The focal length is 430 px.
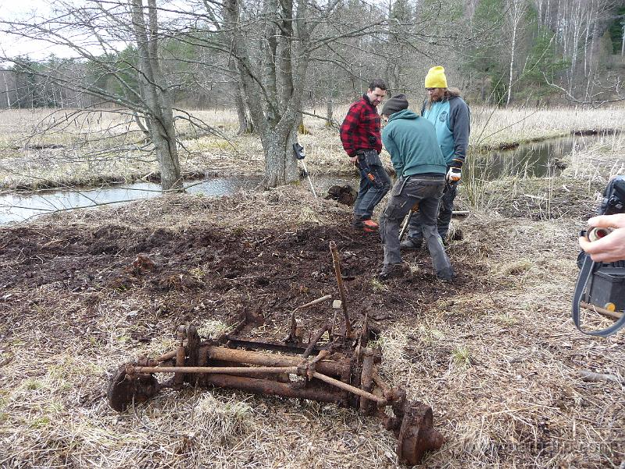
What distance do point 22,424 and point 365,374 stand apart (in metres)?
2.17

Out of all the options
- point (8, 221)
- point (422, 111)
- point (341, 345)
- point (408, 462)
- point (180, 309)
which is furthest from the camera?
point (8, 221)

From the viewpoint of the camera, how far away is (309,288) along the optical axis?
4.52 m

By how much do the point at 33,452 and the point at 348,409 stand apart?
6.11ft

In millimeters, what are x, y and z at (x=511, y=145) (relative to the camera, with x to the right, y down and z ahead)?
(7238, -3228, 15797)

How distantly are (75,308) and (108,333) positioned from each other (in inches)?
26.2

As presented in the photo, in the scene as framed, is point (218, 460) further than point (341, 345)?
No

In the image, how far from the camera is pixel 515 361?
3.15 meters

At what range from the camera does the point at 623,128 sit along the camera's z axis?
13641 millimetres

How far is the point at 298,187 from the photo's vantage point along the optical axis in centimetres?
852

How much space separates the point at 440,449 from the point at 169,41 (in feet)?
25.2

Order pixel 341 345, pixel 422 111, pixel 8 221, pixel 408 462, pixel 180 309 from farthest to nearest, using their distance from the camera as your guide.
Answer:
pixel 8 221 → pixel 422 111 → pixel 180 309 → pixel 341 345 → pixel 408 462

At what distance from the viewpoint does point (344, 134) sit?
6488mm

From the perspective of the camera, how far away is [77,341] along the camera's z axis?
366cm

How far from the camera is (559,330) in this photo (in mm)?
3479

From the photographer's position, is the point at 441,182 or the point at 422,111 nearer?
the point at 441,182

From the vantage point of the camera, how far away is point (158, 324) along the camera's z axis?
12.8ft

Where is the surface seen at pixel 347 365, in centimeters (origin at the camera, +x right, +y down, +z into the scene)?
(21, 80, 264)

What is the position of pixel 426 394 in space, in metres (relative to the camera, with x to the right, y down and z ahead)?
(0.76, 1.07, 2.90)

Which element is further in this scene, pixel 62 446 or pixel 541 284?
pixel 541 284

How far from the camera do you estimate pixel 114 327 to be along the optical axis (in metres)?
3.86

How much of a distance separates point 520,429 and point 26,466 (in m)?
2.82

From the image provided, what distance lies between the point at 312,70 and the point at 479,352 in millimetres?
13524
